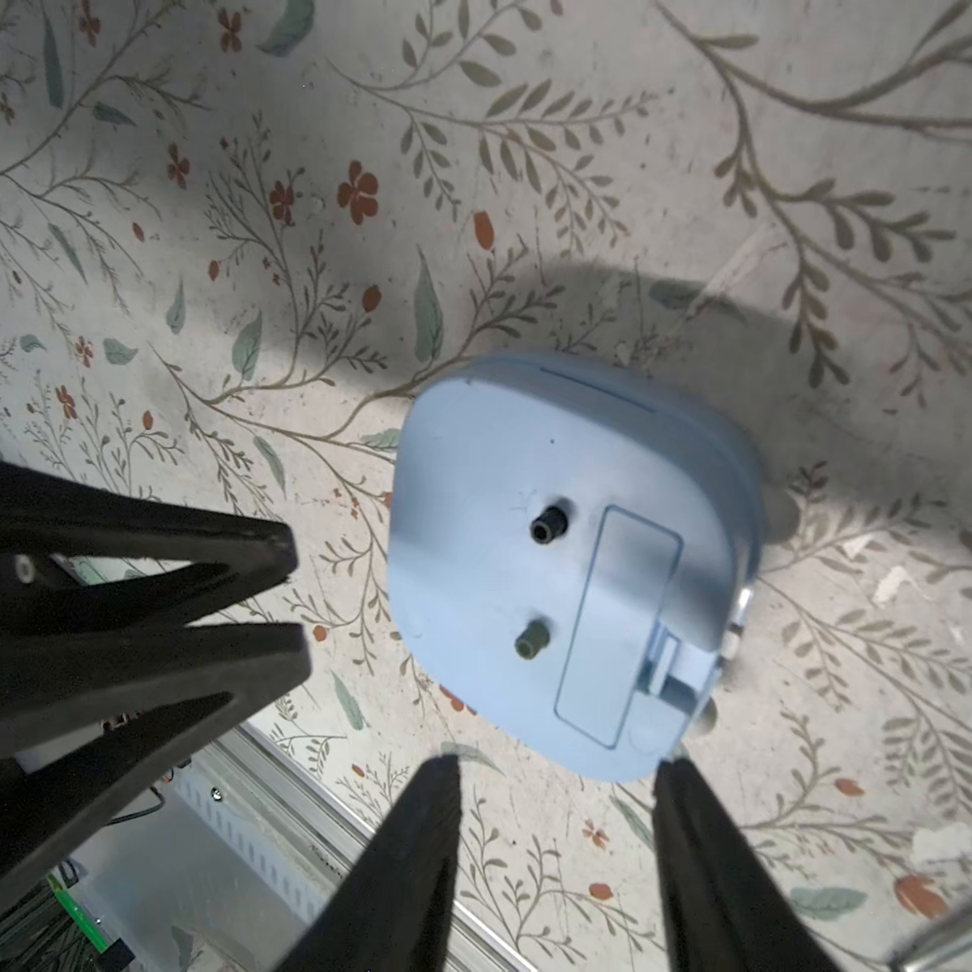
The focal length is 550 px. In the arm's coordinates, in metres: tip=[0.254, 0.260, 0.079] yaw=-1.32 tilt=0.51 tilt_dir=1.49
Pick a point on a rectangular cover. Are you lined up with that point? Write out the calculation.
Rectangular cover: pixel (619, 624)
Where the gripper would land: (635, 674)
Error right in the image: about -0.004 m
Error up in the image: about 0.011 m
Image right, in the arm's axes = (cos(yaw), sin(yaw)) = (cos(-1.32), sin(-1.32)) = (0.248, -0.969)
Image up, in the arm's axes = (-sin(yaw), cos(yaw)) = (0.969, 0.248)
Move = error right * image right + error up * image up = -0.004 * (0.248, -0.969) + 0.011 * (0.969, 0.248) = (0.010, 0.007) m
Goal = tip + move = (0.254, 0.260) + (0.010, 0.007) = (0.264, 0.267) m
Length of the move = sqrt(0.010^2 + 0.007^2) = 0.012 m
Lined up (within 0.02 m)? 0.012 < 0.02, so yes
